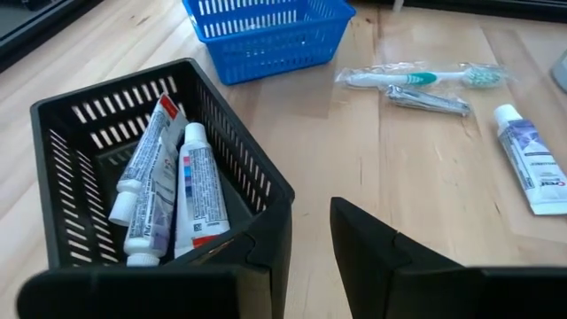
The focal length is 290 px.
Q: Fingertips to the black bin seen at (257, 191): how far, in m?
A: ~0.079 meters
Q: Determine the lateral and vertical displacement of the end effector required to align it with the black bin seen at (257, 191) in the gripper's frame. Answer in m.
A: 0.029 meters left and 0.025 meters down
